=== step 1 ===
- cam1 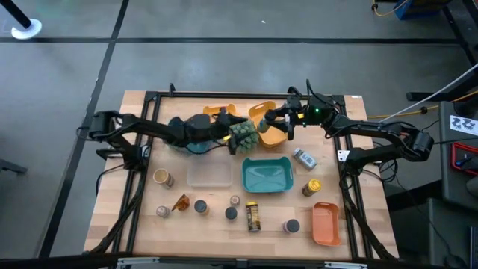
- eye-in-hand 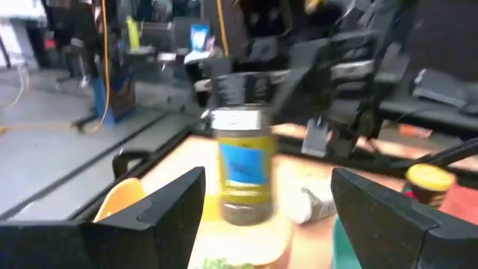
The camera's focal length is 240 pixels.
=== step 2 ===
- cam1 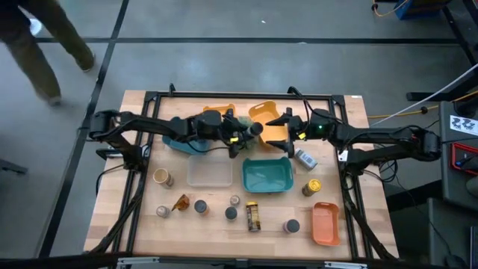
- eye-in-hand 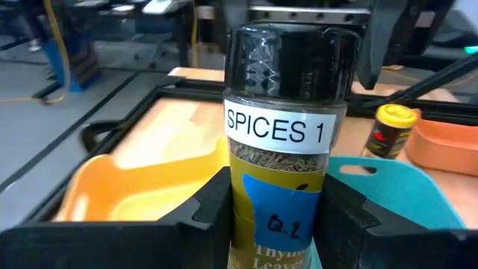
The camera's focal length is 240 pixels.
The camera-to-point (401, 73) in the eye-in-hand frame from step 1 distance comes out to 0.86 meters.
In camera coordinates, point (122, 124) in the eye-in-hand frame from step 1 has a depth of 2.62 meters.
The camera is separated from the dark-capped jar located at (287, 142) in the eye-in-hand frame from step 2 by 0.07 meters.
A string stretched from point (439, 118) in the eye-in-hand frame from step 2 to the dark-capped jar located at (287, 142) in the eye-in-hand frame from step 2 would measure 0.59 meters.
